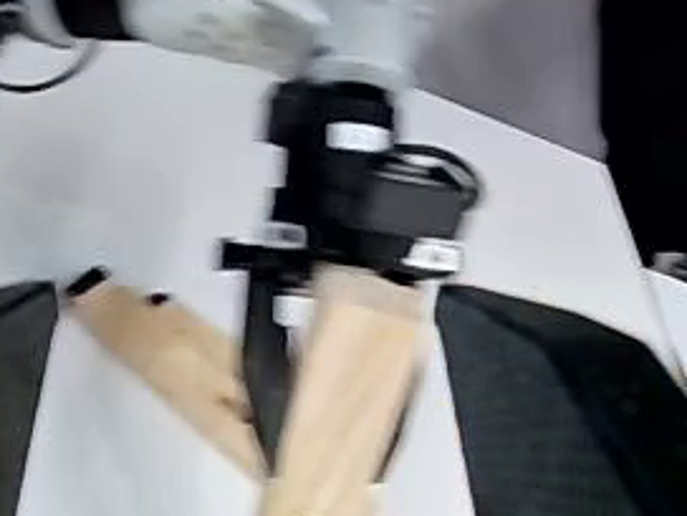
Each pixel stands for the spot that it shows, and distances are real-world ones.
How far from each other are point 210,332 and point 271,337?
21.6 cm

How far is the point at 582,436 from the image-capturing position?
71mm

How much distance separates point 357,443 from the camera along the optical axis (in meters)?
0.26

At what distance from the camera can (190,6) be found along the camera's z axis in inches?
13.43

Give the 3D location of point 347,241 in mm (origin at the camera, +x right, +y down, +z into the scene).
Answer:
(1, -6, 306)

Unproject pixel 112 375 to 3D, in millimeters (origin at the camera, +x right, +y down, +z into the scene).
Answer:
(-143, 73, 458)

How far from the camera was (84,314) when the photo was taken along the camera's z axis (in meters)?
0.47

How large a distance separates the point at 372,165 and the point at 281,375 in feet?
0.29

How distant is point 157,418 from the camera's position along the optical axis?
453 millimetres

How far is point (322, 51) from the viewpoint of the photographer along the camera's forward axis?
332mm

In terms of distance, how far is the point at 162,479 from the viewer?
16.83 inches

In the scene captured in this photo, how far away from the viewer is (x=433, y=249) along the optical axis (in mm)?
313

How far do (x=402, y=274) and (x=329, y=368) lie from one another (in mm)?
73

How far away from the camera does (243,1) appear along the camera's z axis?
33.2cm

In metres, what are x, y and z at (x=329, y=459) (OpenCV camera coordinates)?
(-0.005, 0.069, 0.265)
